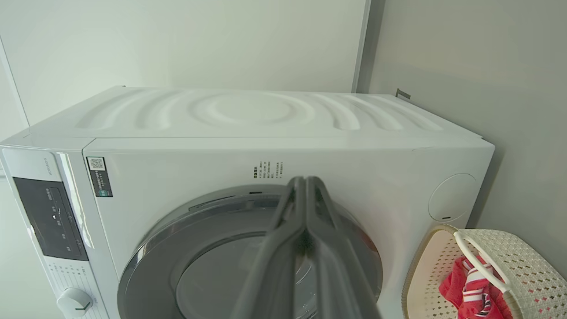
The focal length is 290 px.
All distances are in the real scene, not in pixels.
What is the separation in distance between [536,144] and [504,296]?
278 millimetres

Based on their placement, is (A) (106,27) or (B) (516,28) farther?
(A) (106,27)

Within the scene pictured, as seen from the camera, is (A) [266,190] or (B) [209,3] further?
(B) [209,3]

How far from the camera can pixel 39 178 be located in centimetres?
43.8

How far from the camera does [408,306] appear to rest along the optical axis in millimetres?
566

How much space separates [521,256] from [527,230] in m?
0.071

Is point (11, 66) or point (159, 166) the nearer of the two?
point (159, 166)

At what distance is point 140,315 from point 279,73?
0.834 m

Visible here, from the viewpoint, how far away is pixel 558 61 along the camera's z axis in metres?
0.430

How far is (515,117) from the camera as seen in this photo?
0.506 m

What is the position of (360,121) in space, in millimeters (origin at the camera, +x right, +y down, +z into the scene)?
(166, -82, 607)

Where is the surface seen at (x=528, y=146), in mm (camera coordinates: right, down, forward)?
(435, -24, 474)

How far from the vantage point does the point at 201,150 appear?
1.436 feet

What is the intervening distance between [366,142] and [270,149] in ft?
0.549

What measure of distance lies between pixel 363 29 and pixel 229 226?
84.0 cm

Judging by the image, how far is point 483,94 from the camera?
576mm

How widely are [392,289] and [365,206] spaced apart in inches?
8.99

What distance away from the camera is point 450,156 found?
46.9cm

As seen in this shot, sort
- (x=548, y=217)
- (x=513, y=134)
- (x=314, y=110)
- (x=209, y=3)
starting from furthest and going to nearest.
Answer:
1. (x=209, y=3)
2. (x=314, y=110)
3. (x=513, y=134)
4. (x=548, y=217)

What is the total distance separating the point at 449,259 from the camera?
0.504 m

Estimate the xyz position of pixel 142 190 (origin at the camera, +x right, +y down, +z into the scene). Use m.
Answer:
(-0.226, 0.050, 0.454)

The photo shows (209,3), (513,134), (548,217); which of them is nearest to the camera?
(548,217)

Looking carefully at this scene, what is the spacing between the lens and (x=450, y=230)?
0.476m
